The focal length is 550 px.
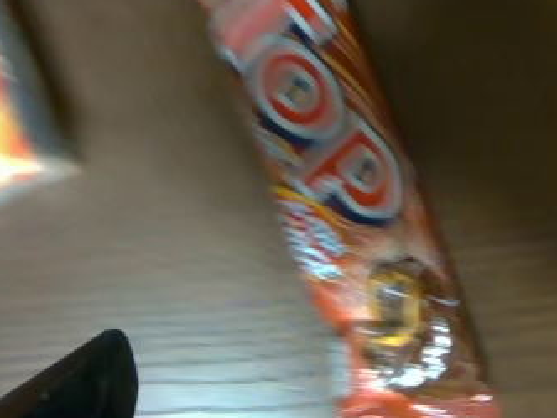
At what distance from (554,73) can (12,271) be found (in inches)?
7.91

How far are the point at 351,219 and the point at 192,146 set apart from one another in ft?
0.196

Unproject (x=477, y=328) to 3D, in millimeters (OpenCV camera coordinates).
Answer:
(71, 43, 190)

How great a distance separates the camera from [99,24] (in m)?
0.191

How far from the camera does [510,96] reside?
0.187 m

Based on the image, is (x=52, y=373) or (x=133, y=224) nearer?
(x=52, y=373)

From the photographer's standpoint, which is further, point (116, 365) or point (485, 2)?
point (485, 2)

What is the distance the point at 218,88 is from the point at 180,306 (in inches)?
2.96

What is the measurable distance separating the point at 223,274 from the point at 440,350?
7.8cm

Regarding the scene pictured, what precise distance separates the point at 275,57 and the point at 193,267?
0.076m

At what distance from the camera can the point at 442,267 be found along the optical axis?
0.612 ft

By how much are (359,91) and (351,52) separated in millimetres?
14

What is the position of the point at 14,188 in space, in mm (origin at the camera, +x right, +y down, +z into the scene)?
(-86, -7, 192)

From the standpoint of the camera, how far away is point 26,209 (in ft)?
0.632

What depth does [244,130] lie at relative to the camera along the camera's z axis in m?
0.190

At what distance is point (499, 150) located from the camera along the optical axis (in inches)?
7.41

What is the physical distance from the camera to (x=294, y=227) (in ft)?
0.611

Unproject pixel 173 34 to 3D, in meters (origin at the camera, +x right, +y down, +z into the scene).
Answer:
(-0.035, -0.060, 0.190)

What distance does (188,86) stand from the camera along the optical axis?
0.625 ft

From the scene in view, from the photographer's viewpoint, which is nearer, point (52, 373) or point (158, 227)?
point (52, 373)

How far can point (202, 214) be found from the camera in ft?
0.628
